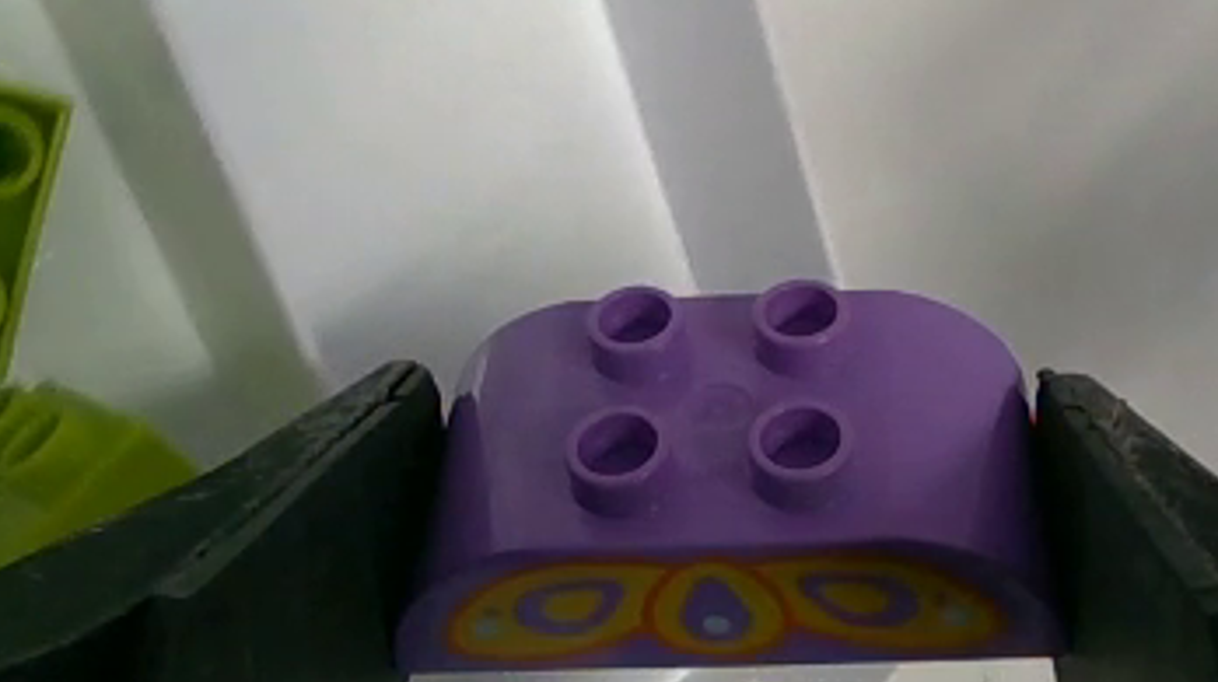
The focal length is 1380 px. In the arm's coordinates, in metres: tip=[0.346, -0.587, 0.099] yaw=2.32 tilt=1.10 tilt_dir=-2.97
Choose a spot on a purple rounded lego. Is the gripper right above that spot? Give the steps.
Purple rounded lego: pixel (726, 484)
Where the gripper would land: (736, 401)
Error right in the image ≈ -0.022 m
Error up in the image ≈ -0.003 m
Image right, in the arm's axes = (cos(yaw), sin(yaw)) = (cos(2.32), sin(2.32)) = (-0.681, 0.732)
Image up, in the arm's axes = (-sin(yaw), cos(yaw)) = (-0.732, -0.681)
Move = error right · image right + error up · image up = -0.022 · (-0.681, 0.732) + (-0.003) · (-0.732, -0.681) = (0.017, -0.014) m
New position = tip + move = (0.346, -0.587) + (0.017, -0.014) = (0.363, -0.601) m
Length of the move = √(0.017² + (-0.014)²) = 0.022 m
Lined up (within 0.02 m)? 0.022 ≥ 0.02, so no
